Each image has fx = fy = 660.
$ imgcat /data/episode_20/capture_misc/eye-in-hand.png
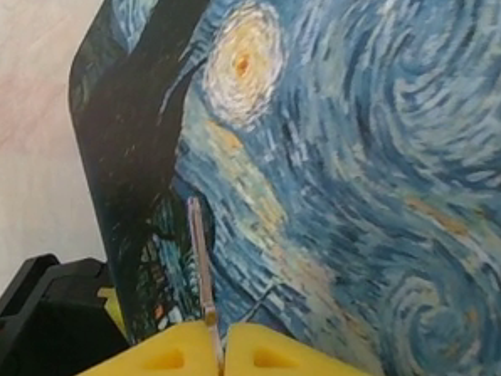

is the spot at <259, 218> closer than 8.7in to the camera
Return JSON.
{"value": true}
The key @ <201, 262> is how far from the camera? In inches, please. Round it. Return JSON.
{"value_in": 5}
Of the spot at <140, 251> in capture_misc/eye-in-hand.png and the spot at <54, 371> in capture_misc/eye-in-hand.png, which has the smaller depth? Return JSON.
{"value": "spot at <140, 251> in capture_misc/eye-in-hand.png"}
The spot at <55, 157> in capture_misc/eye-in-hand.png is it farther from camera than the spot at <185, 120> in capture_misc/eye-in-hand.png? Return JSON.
{"value": true}
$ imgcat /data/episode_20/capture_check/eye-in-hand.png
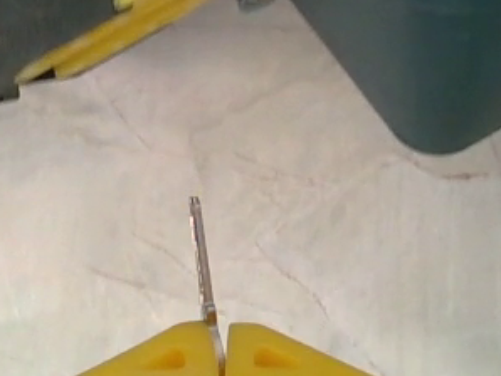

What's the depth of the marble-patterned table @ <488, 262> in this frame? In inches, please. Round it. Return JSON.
{"value_in": 7}
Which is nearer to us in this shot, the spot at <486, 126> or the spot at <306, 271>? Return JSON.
{"value": "spot at <486, 126>"}
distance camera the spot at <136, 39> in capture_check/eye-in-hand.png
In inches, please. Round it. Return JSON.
{"value_in": 7}
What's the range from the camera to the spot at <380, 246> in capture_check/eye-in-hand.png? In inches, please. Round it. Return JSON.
{"value_in": 8}
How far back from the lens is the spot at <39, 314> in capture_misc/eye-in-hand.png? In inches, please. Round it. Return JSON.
{"value_in": 7}
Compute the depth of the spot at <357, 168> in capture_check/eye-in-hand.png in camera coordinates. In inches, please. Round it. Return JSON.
{"value_in": 8}
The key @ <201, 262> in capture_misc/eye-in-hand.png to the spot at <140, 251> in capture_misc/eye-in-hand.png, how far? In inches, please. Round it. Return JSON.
{"value_in": 1}
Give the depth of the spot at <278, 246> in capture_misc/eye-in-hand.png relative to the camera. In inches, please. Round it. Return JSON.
{"value_in": 4}
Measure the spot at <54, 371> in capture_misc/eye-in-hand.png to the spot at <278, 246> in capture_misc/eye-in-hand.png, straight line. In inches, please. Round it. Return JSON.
{"value_in": 4}
